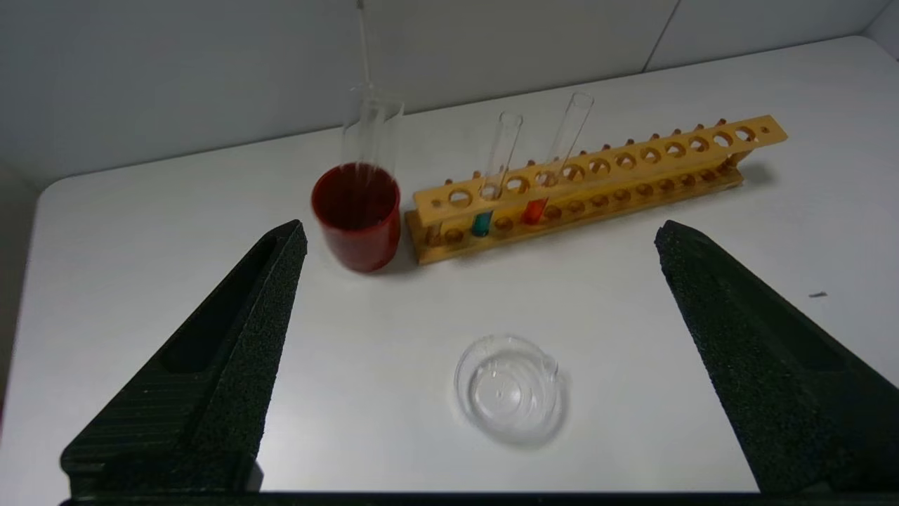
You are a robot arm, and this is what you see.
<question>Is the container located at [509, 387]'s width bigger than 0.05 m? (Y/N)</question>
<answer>Y</answer>
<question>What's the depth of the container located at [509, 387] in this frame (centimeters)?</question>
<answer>Depth: 43.0 cm.</answer>
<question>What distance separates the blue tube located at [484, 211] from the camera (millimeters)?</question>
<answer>431 mm.</answer>
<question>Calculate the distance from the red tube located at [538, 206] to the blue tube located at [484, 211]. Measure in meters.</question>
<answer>roughly 0.079 m</answer>
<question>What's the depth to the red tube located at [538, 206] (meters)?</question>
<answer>I'd estimate 0.481 m.</answer>
